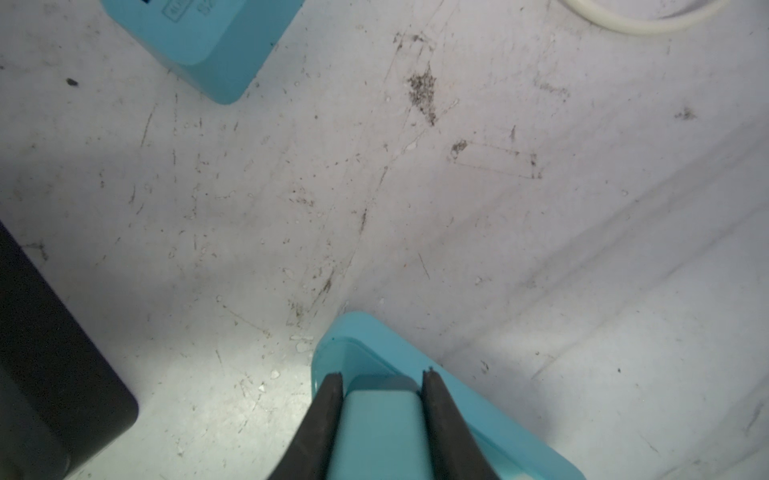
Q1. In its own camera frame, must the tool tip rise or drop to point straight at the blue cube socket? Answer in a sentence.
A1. It has to go up to point at the blue cube socket.

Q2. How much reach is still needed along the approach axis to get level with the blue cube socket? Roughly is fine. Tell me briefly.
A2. Approximately 7 cm.

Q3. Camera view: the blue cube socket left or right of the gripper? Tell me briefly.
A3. Confirmed: left.

